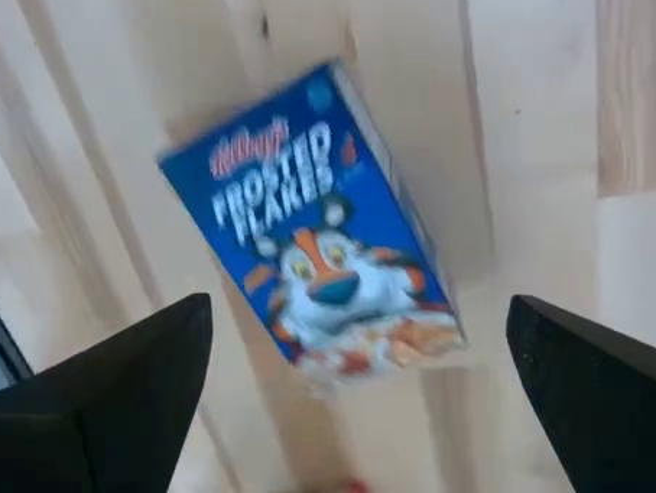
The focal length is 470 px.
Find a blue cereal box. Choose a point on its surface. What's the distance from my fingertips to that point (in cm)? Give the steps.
Where the fingertips would meet: at (361, 315), depth ~ 10.9 cm
Blue cereal box: at (317, 220), depth ~ 16.0 cm
Forward = object depth - fingertip depth = 16.0 - 10.9 = 5.1 cm
Right of the fingertips ~ -1.0 cm
Down from the fingertips ~ -2.4 cm
Distance = sqrt(forward**2 + right**2 + down**2) = sqrt(5.1**2 + (-1.0)**2 + (-2.4)**2) = 5.7 cm
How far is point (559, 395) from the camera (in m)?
0.085
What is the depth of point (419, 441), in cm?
27.0
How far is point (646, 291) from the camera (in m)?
0.215
